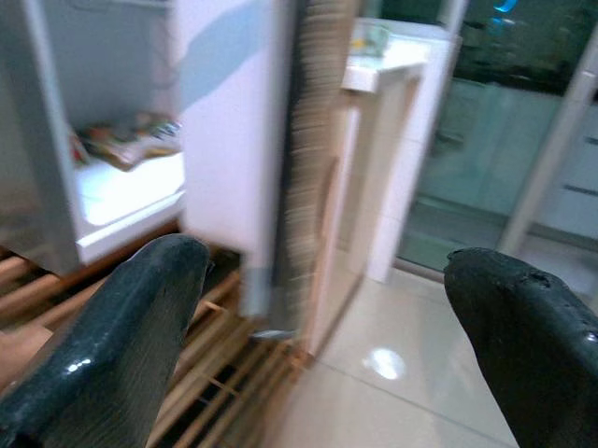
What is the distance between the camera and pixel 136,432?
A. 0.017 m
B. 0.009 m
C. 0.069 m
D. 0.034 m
C. 0.069 m
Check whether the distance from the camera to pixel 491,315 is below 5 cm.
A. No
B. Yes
A. No
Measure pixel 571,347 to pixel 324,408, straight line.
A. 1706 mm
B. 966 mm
B. 966 mm
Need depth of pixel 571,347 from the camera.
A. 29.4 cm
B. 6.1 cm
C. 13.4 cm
B. 6.1 cm
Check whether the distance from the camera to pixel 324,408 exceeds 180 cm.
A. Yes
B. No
B. No
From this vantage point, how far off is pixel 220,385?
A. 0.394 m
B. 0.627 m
B. 0.627 m
